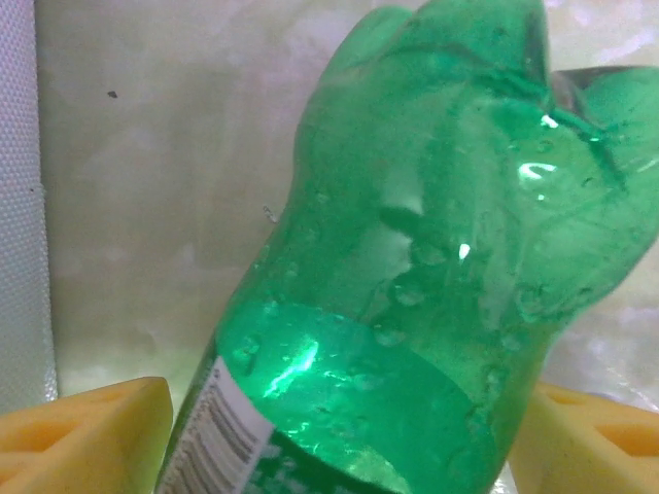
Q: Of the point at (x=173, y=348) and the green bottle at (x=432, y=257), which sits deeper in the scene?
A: point at (x=173, y=348)
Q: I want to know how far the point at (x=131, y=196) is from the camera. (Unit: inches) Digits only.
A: 4.4
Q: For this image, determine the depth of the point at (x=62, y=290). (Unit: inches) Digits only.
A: 4.3
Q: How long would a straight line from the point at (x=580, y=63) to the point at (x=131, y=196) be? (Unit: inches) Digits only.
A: 5.2
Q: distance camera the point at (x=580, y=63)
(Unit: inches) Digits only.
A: 4.6
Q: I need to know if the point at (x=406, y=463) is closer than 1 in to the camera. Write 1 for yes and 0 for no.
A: 0
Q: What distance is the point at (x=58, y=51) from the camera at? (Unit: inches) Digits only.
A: 4.2
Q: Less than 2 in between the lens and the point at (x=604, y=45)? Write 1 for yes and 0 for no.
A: 0
